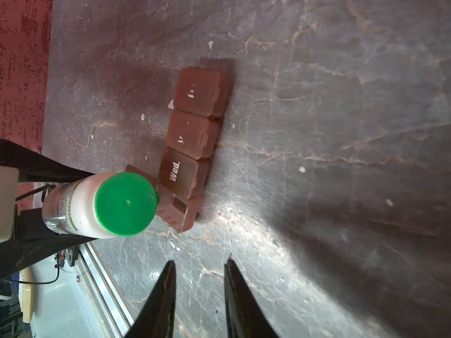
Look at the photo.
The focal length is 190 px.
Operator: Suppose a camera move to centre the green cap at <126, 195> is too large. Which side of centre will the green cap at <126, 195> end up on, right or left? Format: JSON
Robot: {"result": "right"}
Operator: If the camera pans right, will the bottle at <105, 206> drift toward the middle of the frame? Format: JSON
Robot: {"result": "no"}
